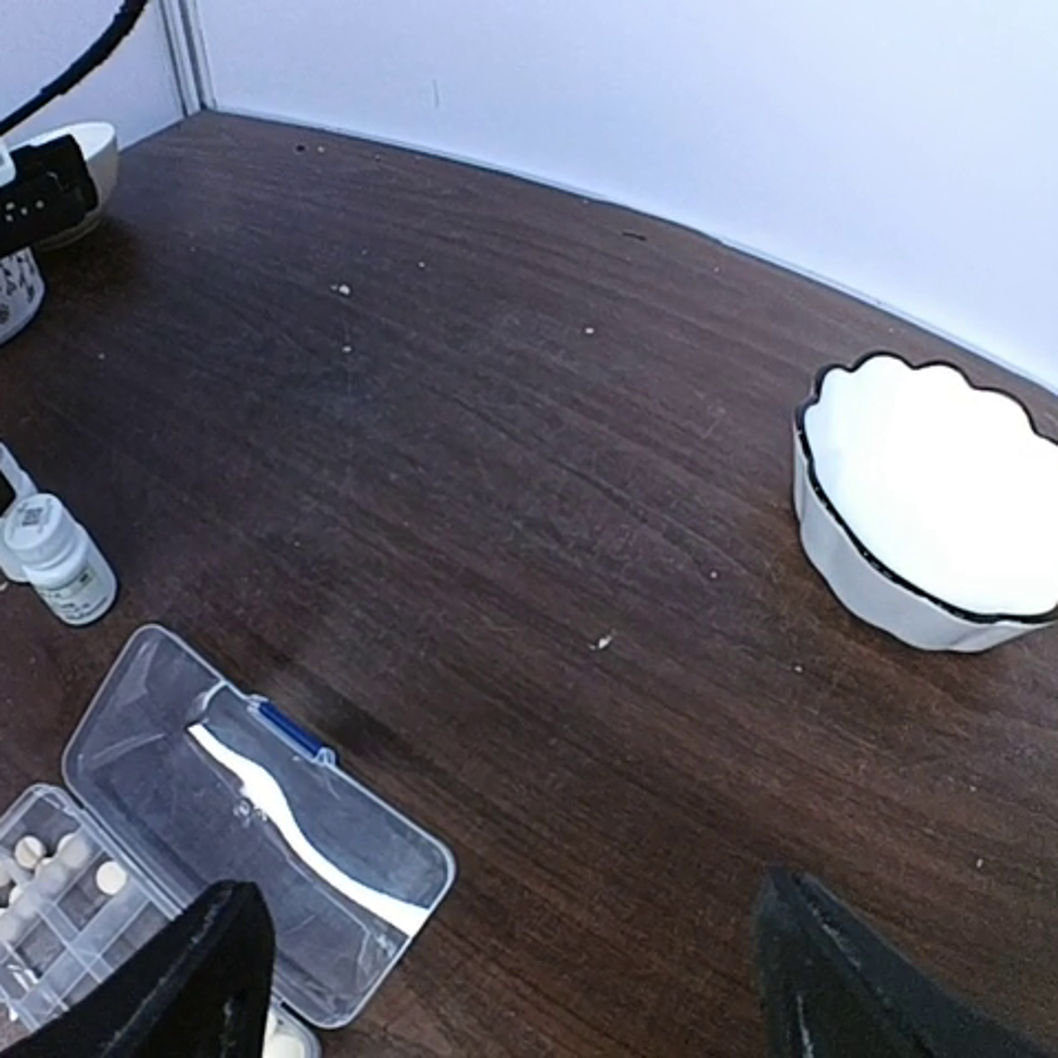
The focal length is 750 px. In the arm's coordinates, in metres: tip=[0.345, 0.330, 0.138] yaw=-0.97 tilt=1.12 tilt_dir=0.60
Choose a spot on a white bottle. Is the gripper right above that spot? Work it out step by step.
White bottle: at (71, 574)
Spot straight below the gripper: (514, 993)
Error right in the picture ≈ -0.159 m
Error up in the picture ≈ 0.127 m
Picture right, in the arm's axes = (cos(yaw), sin(yaw)) = (cos(-0.97), sin(-0.97)) = (0.565, -0.825)
Picture up, in the arm's axes = (-sin(yaw), cos(yaw)) = (0.825, 0.565)
Move = error right × picture right + error up × picture up = -0.159 × (0.565, -0.825) + 0.127 × (0.825, 0.565) = (0.015, 0.203) m
New position = tip + move = (0.345, 0.330) + (0.015, 0.203) = (0.360, 0.533) m
Length of the move = √(0.015² + 0.203²) = 0.204 m
Lined up (within 0.02 m)? 0.204 ≥ 0.02, so no
